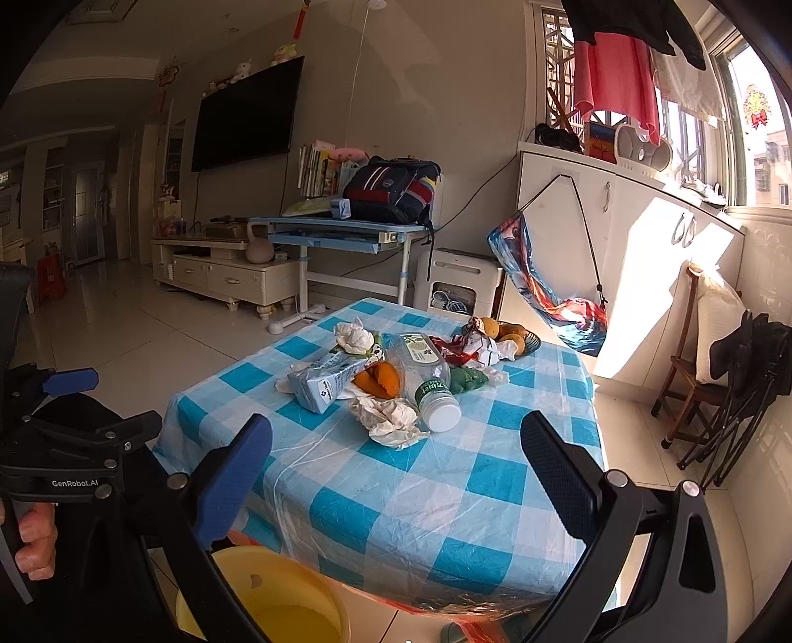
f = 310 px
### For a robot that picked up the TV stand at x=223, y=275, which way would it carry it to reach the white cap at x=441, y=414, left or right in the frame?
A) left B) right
B

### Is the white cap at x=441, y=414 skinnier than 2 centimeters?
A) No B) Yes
A

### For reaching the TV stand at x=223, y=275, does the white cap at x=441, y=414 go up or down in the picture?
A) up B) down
A

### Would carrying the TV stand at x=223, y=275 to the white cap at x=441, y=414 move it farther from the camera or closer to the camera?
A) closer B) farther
A

